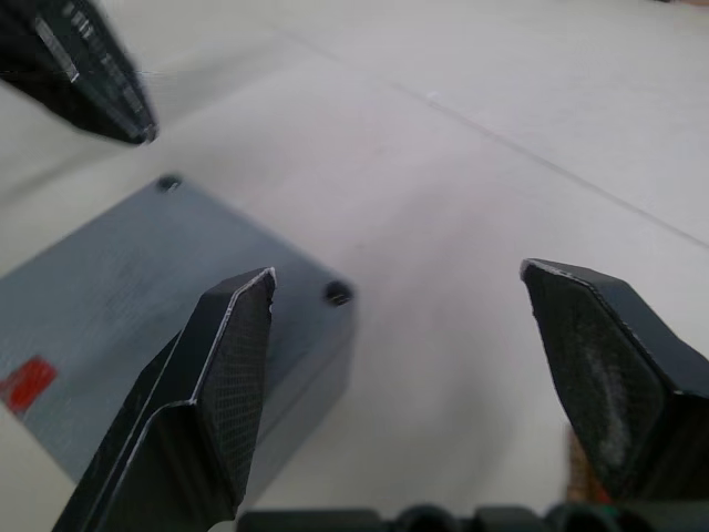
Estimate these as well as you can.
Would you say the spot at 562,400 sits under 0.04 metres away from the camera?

no

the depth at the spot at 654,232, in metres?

About 0.21 metres from the camera.

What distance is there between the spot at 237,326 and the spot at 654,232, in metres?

Approximately 0.21 metres.

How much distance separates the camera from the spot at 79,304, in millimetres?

It's 109 millimetres away.

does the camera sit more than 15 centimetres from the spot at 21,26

no

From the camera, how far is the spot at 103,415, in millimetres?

It's roughly 92 millimetres from the lens.

